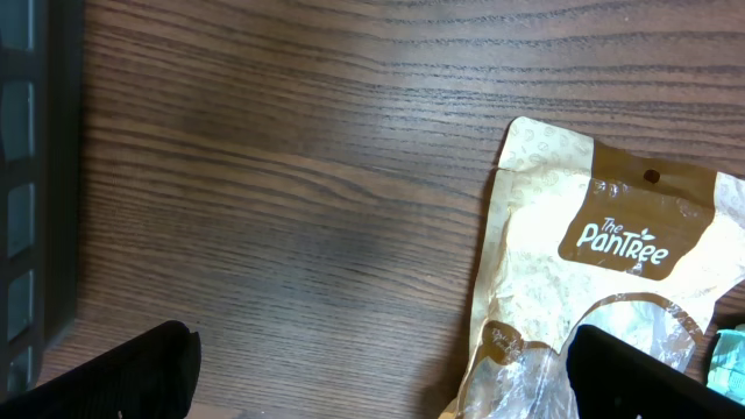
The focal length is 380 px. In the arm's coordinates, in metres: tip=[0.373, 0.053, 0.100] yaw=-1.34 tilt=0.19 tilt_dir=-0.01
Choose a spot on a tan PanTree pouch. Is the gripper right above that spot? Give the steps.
Tan PanTree pouch: at (614, 242)
Going straight down, the gripper lands at: (362, 220)
Offset right in the image ~ 0.130 m
Offset up in the image ~ -0.009 m
Image right, in the arm's axes = (cos(yaw), sin(yaw)) = (cos(-1.34), sin(-1.34)) = (0.229, -0.973)
Image up, in the arm's axes = (-sin(yaw), cos(yaw)) = (0.973, 0.229)
Move = offset right * image right + offset up * image up = 0.130 * (0.229, -0.973) + (-0.009) * (0.973, 0.229) = (0.021, -0.129) m
Target = tip + move = (0.373, 0.053) + (0.021, -0.129) = (0.394, -0.076) m
Distance to move = sqrt(0.021**2 + (-0.129)**2) = 0.131 m
Lined up (within 0.02 m)? 0.131 >= 0.02, so no
